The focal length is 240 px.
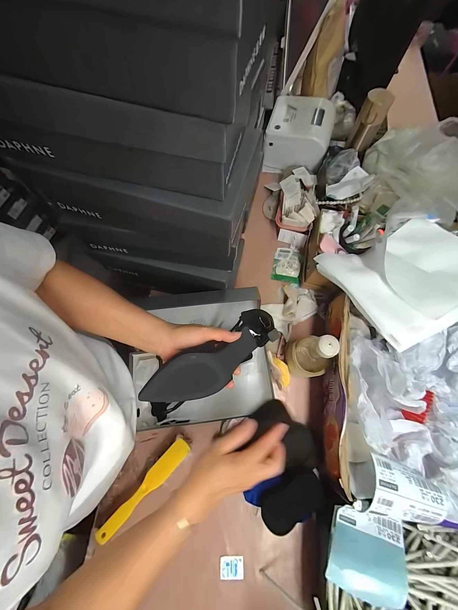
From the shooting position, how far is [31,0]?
150 millimetres

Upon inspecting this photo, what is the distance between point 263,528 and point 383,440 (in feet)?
1.039

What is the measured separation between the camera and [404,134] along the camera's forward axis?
63.9 centimetres

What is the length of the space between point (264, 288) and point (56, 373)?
52.2 centimetres

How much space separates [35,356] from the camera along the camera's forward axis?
21.7cm

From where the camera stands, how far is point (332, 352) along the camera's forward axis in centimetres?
42.4

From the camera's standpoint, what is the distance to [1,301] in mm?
207

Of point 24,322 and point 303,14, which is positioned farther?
point 303,14

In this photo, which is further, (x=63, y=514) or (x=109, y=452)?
(x=109, y=452)

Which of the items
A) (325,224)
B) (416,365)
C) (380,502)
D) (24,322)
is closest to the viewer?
(24,322)

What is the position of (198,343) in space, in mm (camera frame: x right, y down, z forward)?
(-46, 59, 355)

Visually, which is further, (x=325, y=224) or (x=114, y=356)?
(x=325, y=224)

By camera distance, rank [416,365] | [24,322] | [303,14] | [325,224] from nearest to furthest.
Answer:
[24,322], [416,365], [325,224], [303,14]

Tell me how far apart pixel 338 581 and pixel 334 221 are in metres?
0.689

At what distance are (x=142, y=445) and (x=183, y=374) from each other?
1.049ft

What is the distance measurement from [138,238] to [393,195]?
624 millimetres

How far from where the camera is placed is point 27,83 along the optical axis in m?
0.210

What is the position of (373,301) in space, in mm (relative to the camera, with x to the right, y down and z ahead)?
(290, -7, 475)

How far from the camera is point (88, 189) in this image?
0.310 m

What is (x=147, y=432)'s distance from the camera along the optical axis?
538 mm

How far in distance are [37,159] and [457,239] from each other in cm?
79.5

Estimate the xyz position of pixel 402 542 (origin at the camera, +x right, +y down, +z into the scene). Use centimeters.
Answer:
(28.2, 38.7, 38.5)

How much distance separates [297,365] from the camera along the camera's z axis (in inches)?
20.87
